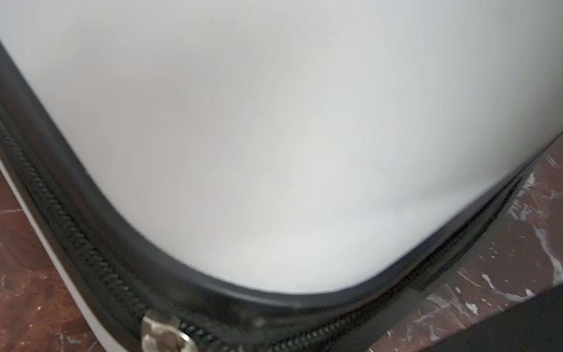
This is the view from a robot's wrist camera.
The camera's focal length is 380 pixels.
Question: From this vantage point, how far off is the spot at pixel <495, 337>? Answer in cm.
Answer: 7.1

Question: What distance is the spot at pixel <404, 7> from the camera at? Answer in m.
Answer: 0.059

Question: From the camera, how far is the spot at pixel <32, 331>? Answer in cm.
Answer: 15.8

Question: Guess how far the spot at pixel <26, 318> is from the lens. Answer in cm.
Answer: 16.0

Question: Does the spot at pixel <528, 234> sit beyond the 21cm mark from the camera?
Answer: yes

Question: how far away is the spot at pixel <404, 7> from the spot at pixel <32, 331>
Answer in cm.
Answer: 19.3

